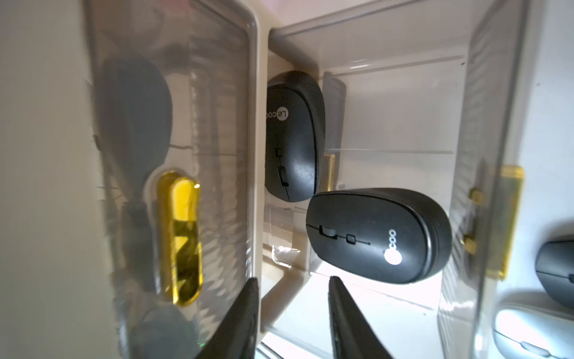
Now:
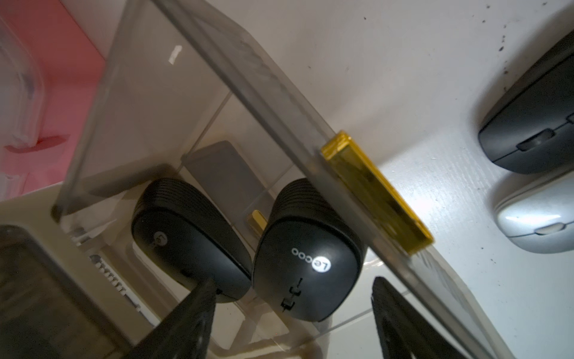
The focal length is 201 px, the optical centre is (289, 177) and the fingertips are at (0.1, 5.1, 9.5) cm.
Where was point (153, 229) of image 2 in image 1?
[283, 103]
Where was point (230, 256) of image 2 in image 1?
[316, 173]
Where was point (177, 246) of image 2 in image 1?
[289, 128]
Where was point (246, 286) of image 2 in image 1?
[305, 197]
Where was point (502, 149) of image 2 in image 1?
[555, 269]
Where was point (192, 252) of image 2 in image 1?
[294, 142]
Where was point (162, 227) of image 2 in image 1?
[290, 107]
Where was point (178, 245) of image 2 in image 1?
[290, 129]
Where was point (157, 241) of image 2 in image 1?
[278, 114]
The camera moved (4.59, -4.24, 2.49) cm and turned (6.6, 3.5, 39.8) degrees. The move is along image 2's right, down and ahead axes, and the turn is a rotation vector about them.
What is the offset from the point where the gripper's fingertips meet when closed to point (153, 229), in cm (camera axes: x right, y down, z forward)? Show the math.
In image 1: (283, 103)
Lens distortion: small
With the camera's turn undone = (283, 103) rotated by (-6.6, -3.5, -39.8) degrees = (234, 150)
Shift in x = 234 - 153 = 81 px
Pixels from centre = 234 - 289 = -55 px
Depth = (focal length * move right - pixels from centre * move ahead) / shift = (201 * 4.59 - (-55) * 2.49) / 81 = (922.59 - (-136.95)) / 81 = 1059.54 / 81 = 13.1 cm
Right of the camera ~ -8.9 cm
Down from the camera ~ 3.2 cm
Offset = (right, down, depth) - fingertips = (-8.9, 3.2, 13.1) - (0.1, 5.1, 9.5) = (-9.0, -1.9, 3.6) cm
Between the fingers? no
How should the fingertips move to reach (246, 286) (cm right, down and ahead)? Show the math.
In image 1: (305, 197)
Lens distortion: small, but non-square pixels can throw off triangulation
Depth by eye ~ 14.1 cm
Right of the camera ~ -3.0 cm
Down from the camera ~ 7.1 cm
Offset = (right, down, depth) - fingertips = (-3.0, 7.1, 14.1) - (0.1, 5.1, 9.5) = (-3.1, 2.0, 4.6) cm
Between the fingers? no
